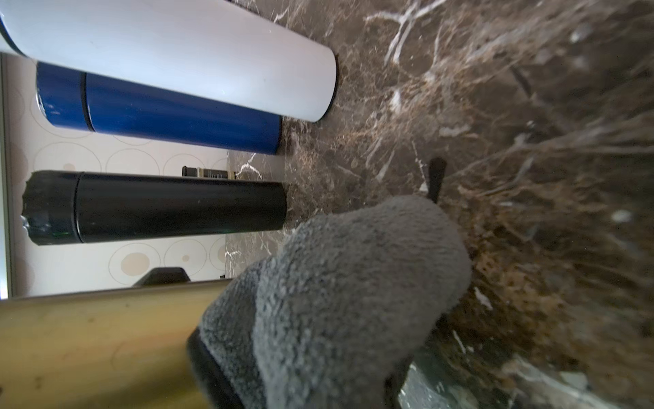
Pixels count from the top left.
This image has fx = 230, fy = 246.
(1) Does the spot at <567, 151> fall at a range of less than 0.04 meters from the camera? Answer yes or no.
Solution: No.
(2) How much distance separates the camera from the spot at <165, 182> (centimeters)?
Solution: 23.8 centimeters.
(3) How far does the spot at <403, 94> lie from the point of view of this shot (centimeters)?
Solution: 14.8 centimeters, roughly.
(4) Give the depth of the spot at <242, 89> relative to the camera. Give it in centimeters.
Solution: Depth: 17.8 centimeters.
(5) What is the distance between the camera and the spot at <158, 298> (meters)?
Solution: Its depth is about 0.103 meters.
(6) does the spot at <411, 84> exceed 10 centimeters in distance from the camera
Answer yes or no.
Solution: Yes.
